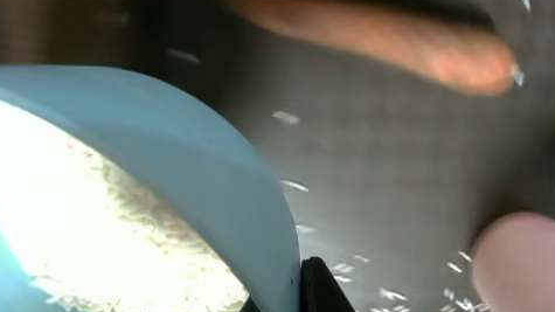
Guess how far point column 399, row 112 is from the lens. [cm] Approximately 18.5cm
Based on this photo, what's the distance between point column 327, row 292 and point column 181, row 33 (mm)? Approximately 134mm
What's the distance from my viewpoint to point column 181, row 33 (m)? Approximately 0.166m
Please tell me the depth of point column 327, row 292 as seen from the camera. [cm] Approximately 7.2cm
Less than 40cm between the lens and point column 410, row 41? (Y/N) Y
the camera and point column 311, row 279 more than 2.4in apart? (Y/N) Y
